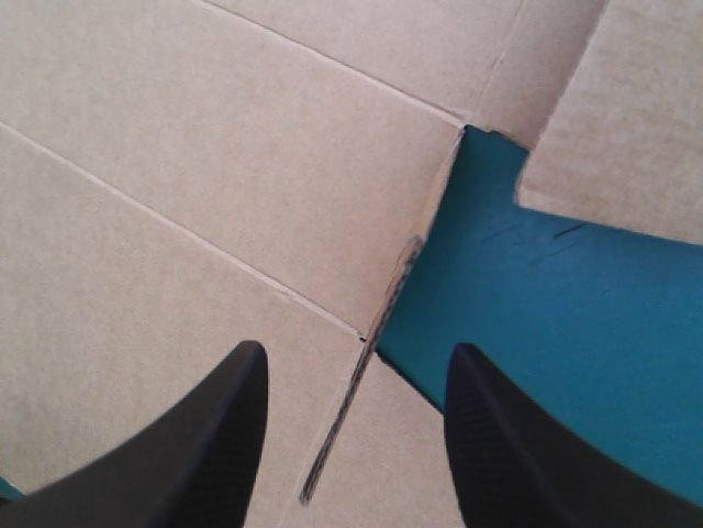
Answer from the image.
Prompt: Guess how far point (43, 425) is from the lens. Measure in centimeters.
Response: Approximately 36.2 cm.

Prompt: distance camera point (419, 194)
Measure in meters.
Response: I'd say 0.202 m.

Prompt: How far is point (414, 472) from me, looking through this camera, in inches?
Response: It's 9.6 in away.

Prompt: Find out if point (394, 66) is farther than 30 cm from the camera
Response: Nope.

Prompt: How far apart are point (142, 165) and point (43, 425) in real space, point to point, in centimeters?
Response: Roughly 21.8 cm in a straight line.

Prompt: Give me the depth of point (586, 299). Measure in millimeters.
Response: Looks like 190 mm.

